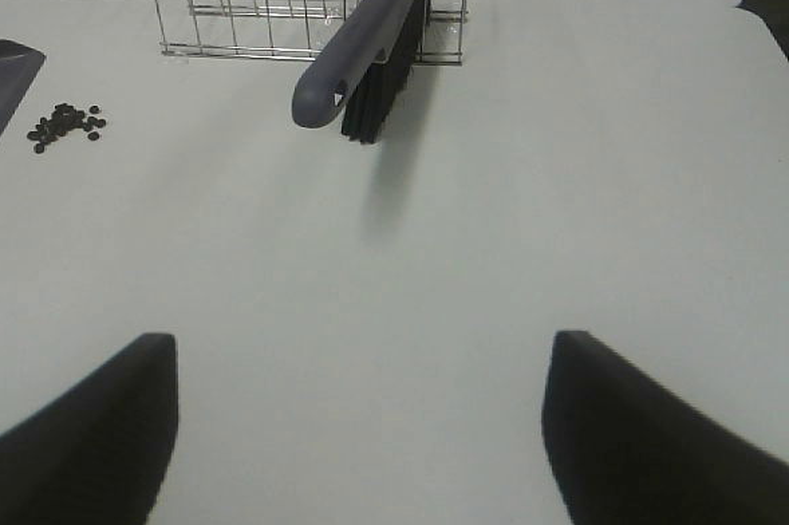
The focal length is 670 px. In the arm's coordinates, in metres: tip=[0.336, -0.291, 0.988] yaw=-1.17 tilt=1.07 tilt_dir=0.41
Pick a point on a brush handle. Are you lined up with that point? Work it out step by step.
Brush handle: pixel (365, 39)
Where the gripper would land if it went straight down: below the image
Offset right in the image ≈ 0.009 m
Offset up in the image ≈ 0.329 m
Image right, in the arm's axes = (cos(yaw), sin(yaw)) = (cos(-1.17), sin(-1.17)) = (0.390, -0.921)
Image up, in the arm's axes = (-sin(yaw), cos(yaw)) = (0.921, 0.390)
Move = offset right · image right + offset up · image up = 0.009 · (0.390, -0.921) + 0.329 · (0.921, 0.390) = (0.307, 0.120) m
New position = tip + move = (0.336, -0.291) + (0.307, 0.120) = (0.643, -0.171) m
Distance to move = √(0.307² + 0.120²) = 0.330 m
Lined up (within 0.02 m)? 0.330 ≥ 0.02, so no
